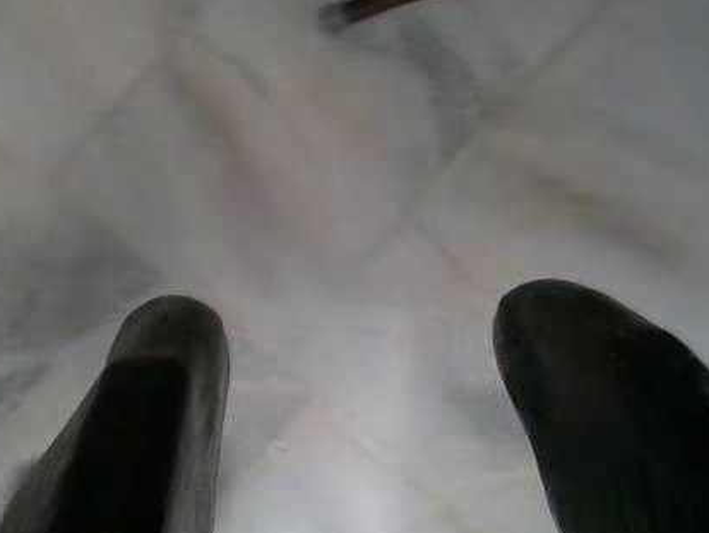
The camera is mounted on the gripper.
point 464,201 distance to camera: 69.6 cm
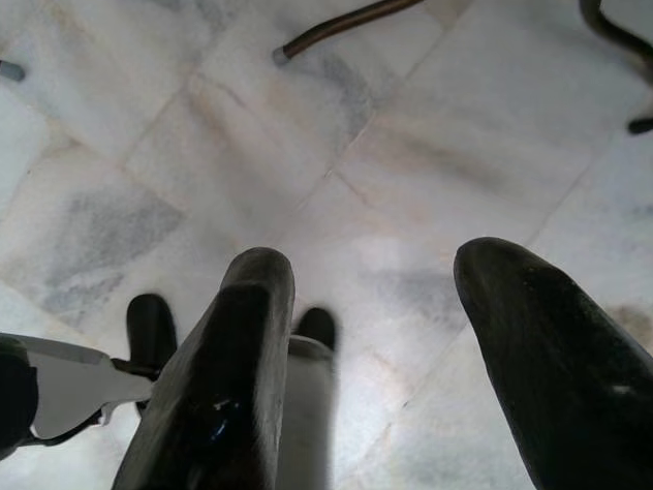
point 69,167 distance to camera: 66.9 cm
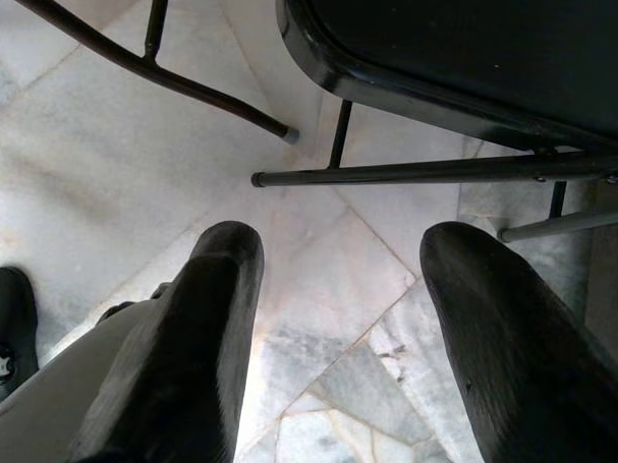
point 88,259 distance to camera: 63.1 cm
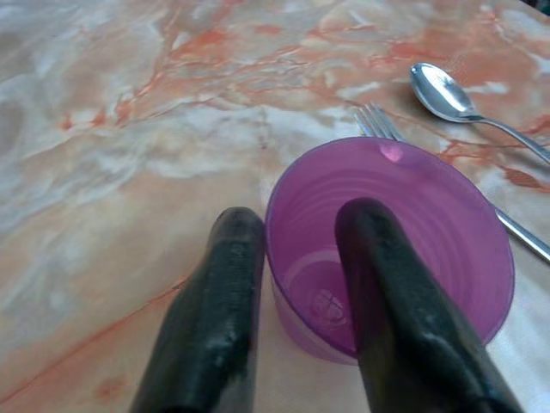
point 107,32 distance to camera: 33.8 cm
